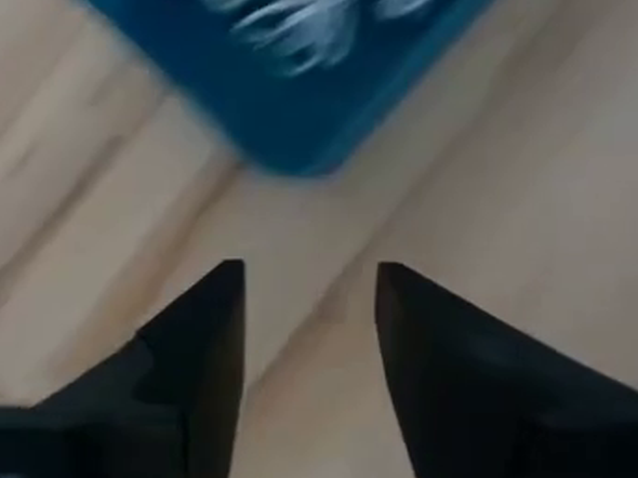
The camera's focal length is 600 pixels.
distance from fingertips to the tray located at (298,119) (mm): 208
